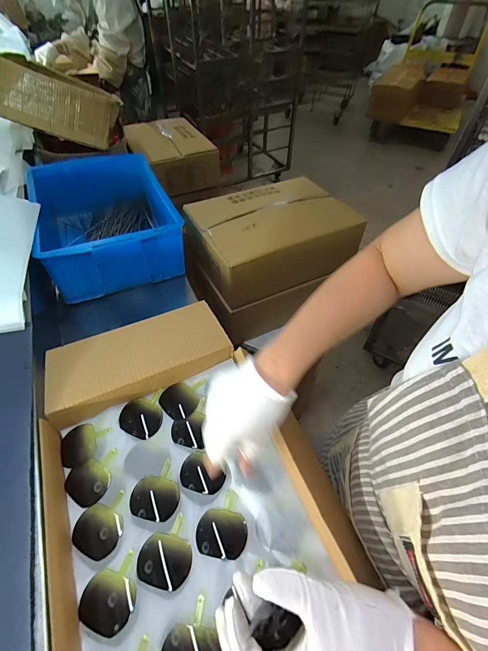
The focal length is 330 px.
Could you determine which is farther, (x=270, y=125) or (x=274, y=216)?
(x=270, y=125)

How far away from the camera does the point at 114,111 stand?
0.941 m

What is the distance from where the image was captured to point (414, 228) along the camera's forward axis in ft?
1.149

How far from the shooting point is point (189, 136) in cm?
126.9

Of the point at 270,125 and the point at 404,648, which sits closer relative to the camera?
the point at 404,648

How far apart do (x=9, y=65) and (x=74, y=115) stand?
15.4 cm

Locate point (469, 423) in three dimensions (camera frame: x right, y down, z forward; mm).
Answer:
(145, 63, 211)

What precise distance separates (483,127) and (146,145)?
1083 millimetres

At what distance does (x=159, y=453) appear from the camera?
0.448m

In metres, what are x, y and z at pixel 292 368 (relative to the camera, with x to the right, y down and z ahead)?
(0.050, 0.044, 0.340)

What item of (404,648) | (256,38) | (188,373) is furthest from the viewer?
(256,38)

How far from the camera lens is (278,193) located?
893 millimetres

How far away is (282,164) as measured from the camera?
255.8 cm

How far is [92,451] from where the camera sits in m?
0.442

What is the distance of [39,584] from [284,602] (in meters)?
0.250

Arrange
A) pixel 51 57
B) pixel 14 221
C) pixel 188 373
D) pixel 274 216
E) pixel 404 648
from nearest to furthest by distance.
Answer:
pixel 404 648
pixel 188 373
pixel 14 221
pixel 274 216
pixel 51 57

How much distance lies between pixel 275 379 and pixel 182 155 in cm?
109.9

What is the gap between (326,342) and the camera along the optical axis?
0.366m

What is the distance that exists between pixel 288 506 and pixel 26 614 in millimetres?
274

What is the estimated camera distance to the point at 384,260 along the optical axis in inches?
14.80

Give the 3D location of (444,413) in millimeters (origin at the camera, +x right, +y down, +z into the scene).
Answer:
(138, 60, 226)

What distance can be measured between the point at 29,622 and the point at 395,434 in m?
0.369

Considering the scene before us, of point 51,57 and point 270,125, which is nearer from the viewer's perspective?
point 51,57
